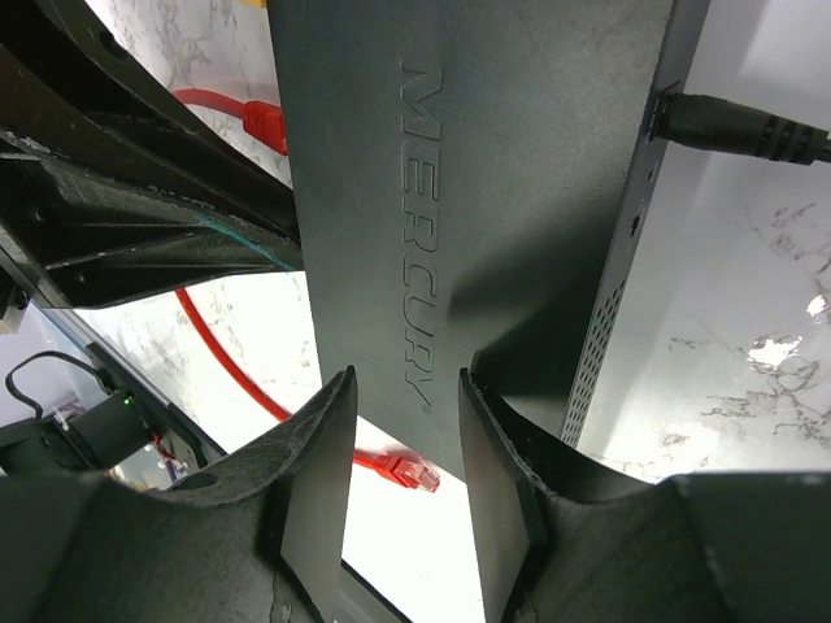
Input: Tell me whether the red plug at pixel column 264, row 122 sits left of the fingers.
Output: yes
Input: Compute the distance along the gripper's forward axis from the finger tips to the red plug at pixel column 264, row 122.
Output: The red plug at pixel column 264, row 122 is 7.4cm ahead.
